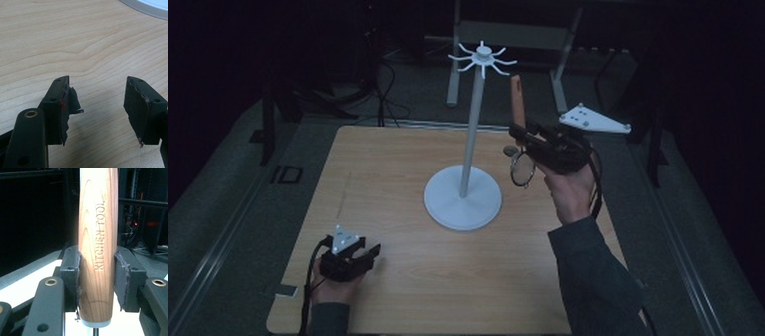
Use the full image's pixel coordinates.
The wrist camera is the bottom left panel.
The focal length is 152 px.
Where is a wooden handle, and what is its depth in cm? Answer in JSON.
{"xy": [98, 238], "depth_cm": 8.9}
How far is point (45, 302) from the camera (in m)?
0.060
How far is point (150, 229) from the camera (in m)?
1.675
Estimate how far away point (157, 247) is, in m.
1.861
